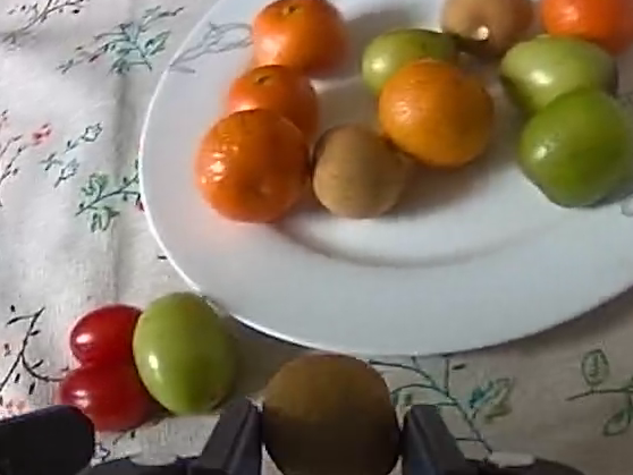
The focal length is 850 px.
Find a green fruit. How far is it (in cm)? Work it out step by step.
Pixel: (183, 349)
Edge pixels: (139, 376), (229, 334)
Apparent span = sqrt((229 - 139)^2 + (376 - 334)^2) = 99 px
True span: about 2.7 cm
Depth = focal length * true span / apparent span = 850 * 2.7 / 99 = 23.2 cm
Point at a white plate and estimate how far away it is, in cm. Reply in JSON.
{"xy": [473, 262], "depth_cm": 22.3}
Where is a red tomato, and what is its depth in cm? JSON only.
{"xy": [101, 333], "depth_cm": 24.0}
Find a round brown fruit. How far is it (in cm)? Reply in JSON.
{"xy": [328, 410], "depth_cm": 13.6}
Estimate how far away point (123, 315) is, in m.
0.243
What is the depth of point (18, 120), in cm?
34.8
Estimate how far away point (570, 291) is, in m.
0.203
